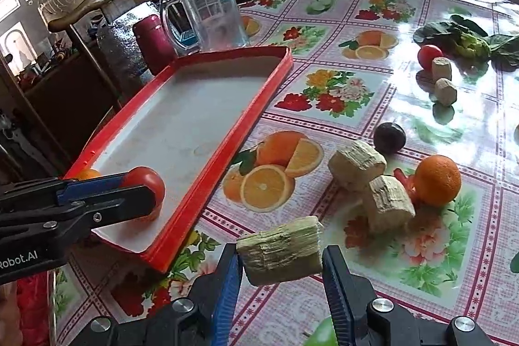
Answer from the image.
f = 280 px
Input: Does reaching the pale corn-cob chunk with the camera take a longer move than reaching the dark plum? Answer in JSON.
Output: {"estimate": "no"}
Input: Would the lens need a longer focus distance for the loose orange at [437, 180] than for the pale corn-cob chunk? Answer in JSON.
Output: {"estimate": "yes"}
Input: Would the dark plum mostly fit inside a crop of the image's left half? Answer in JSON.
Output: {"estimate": "no"}
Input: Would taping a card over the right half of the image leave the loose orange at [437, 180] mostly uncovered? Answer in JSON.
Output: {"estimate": "no"}
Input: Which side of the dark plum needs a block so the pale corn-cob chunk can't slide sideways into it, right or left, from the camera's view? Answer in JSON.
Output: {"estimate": "left"}
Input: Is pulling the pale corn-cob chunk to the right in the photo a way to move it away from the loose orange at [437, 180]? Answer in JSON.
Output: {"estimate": "no"}
